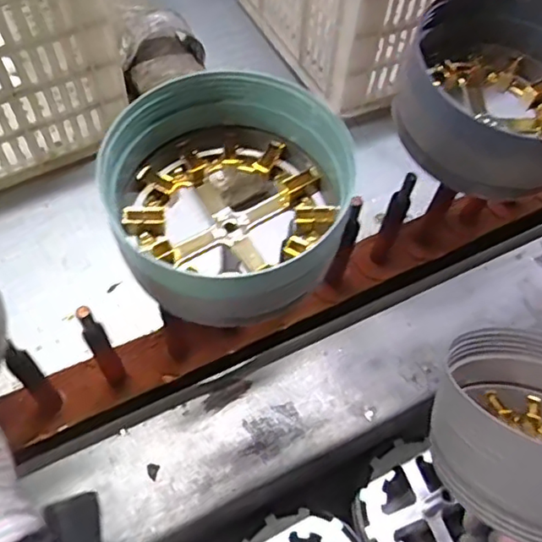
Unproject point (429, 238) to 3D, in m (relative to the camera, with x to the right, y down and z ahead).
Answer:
(0.155, -0.033, 0.573)

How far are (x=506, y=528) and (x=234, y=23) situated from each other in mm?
660

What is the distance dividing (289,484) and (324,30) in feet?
1.529

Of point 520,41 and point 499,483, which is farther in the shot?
point 520,41

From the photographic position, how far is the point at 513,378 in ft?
1.493

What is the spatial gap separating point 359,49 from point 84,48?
266 mm

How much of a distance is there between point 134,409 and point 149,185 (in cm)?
20.9

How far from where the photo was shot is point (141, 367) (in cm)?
49.1

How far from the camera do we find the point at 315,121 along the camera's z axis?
340 mm

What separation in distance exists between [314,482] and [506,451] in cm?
28.6

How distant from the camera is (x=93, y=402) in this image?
47.9 cm

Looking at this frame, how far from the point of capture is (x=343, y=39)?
0.573m

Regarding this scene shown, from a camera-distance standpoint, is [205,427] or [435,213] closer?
[205,427]

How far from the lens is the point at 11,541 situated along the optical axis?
320 mm

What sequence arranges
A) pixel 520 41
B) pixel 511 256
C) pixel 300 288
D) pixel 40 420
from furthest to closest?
pixel 511 256 → pixel 40 420 → pixel 520 41 → pixel 300 288

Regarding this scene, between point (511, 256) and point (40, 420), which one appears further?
point (511, 256)

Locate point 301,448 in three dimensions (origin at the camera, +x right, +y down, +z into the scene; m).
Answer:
(0.025, 0.142, 0.488)

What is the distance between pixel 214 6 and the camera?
0.776 meters

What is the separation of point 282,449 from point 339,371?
8.5cm

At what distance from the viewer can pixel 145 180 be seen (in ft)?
1.200

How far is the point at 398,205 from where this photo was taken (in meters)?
0.477

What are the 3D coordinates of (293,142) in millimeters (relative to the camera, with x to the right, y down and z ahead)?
(15, -84, 372)

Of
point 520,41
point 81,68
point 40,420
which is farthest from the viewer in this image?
point 81,68
